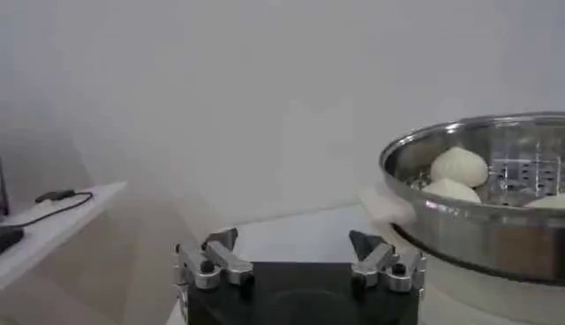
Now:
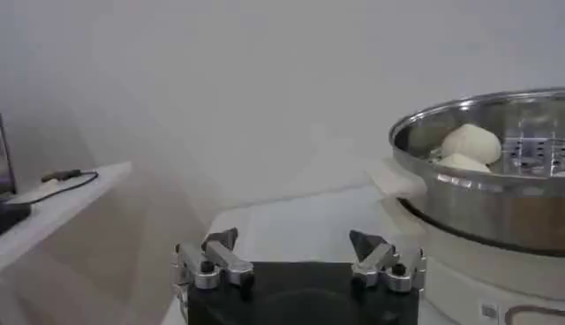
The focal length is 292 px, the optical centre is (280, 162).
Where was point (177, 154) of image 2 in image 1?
[172, 172]
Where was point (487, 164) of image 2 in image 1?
[474, 187]
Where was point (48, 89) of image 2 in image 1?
[44, 109]
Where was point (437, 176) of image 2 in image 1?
[425, 202]
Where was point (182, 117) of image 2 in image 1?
[177, 136]
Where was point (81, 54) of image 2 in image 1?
[78, 75]
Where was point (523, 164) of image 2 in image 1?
[510, 187]
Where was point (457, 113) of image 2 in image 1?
[445, 136]
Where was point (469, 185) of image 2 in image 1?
[456, 212]
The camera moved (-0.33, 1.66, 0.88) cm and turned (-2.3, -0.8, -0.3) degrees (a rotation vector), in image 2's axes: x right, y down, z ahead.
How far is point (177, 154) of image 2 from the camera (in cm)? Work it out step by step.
Same point in image 1: (172, 172)
Lens distortion: small
With the camera's turn undone = (172, 172) rotated by (2.3, 0.8, 0.3) degrees = (177, 160)
Shift in y = 160 − 154 = 6 px, too small to triangulate
Depth by eye ≈ 75.9 cm
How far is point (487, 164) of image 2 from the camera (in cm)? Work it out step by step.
Same point in image 1: (474, 187)
Lens distortion: small
With the camera's turn undone = (474, 187) rotated by (2.3, 0.8, 0.3) degrees = (479, 176)
Shift in y = 176 − 164 = 12 px
Pixels from centre = 176 − 162 = 14 px
Depth = (focal length × move down − pixels from centre × move ahead) / shift = (292 × 1.66 − 14 × 0.88) / 12 = (484.72 − 12.32) / 12 = 472.4 / 12 = 39.4 cm
